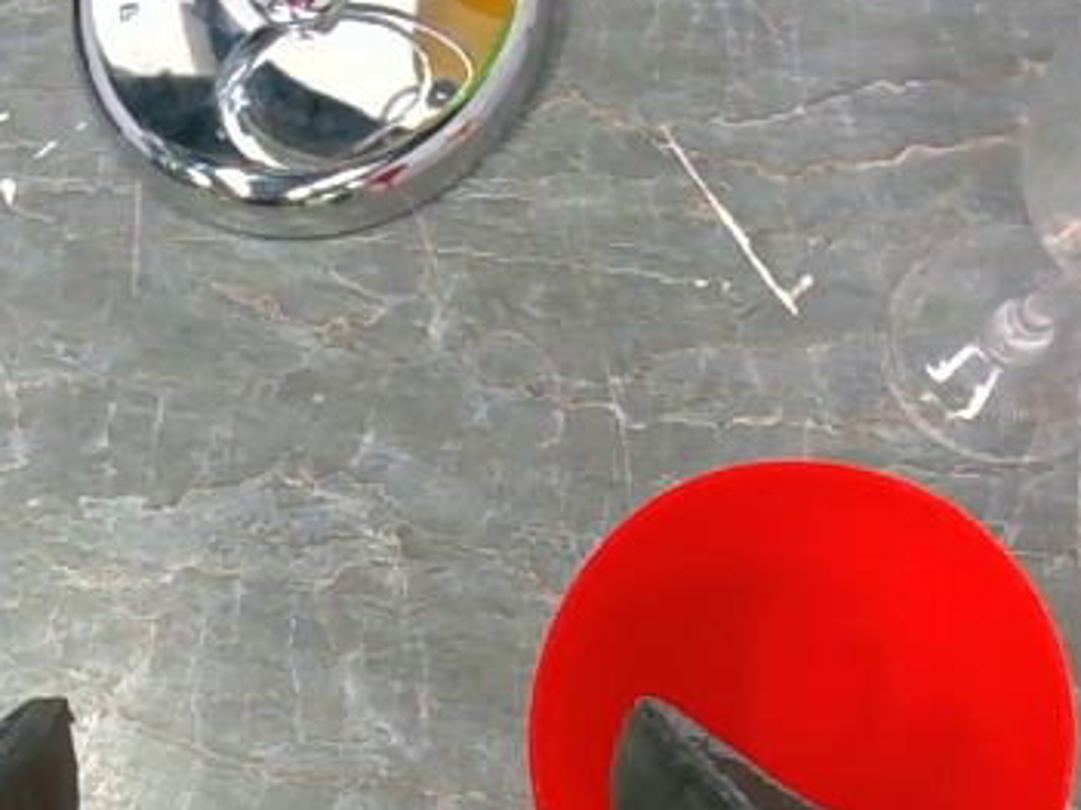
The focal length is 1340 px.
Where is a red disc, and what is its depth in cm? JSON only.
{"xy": [799, 694], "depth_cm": 21.1}
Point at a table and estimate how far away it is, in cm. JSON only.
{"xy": [337, 740], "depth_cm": 37.5}
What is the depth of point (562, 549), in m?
0.375
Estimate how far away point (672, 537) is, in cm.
21.0
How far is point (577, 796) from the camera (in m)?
0.210
